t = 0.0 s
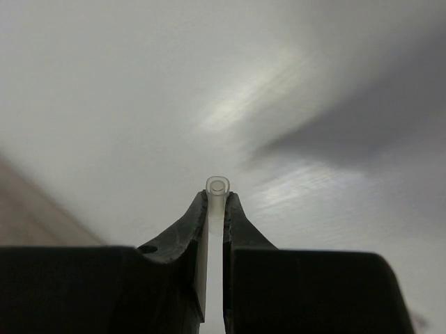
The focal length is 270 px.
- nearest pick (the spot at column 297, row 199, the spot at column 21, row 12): the spot at column 297, row 199
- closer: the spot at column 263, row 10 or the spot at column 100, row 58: the spot at column 263, row 10
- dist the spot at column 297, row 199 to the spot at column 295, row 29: 4.0 in
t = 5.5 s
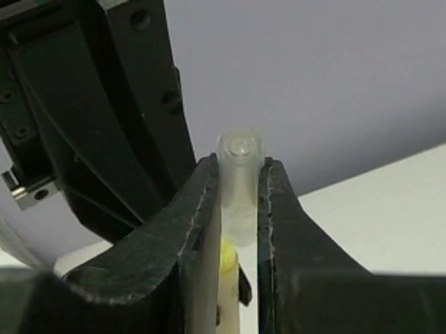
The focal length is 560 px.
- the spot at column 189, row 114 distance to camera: 28.1 in
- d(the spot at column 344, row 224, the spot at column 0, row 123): 20.1 in
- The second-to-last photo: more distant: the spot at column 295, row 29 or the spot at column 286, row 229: the spot at column 286, row 229
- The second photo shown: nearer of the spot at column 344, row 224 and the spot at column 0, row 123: the spot at column 0, row 123
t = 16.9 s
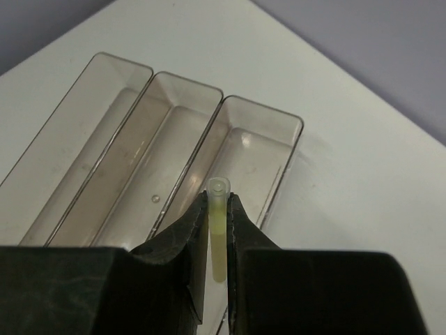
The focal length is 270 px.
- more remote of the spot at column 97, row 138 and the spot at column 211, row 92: the spot at column 97, row 138
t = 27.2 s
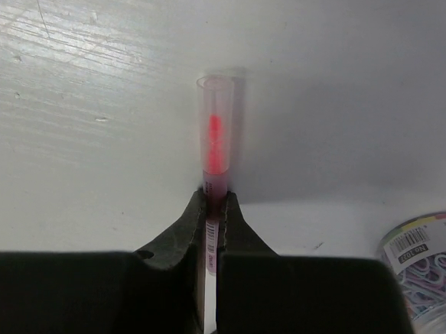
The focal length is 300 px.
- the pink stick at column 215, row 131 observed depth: 4.8 in
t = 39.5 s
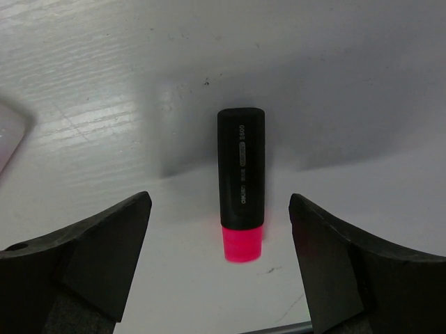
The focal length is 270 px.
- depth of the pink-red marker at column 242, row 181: 5.9 in
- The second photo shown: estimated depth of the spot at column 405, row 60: 25.6 in
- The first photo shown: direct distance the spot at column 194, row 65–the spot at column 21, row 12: 7.3 in
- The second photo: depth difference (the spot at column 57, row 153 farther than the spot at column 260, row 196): 3.8 in
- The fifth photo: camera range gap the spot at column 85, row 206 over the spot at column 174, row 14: 2.1 in
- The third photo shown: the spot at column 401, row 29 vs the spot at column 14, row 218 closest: the spot at column 401, row 29
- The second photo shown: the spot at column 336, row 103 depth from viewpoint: 27.3 in
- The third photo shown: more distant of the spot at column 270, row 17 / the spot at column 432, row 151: the spot at column 270, row 17
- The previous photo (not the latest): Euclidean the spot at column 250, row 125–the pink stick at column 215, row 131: 0.6 in
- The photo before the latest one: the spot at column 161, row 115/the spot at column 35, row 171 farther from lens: the spot at column 35, row 171
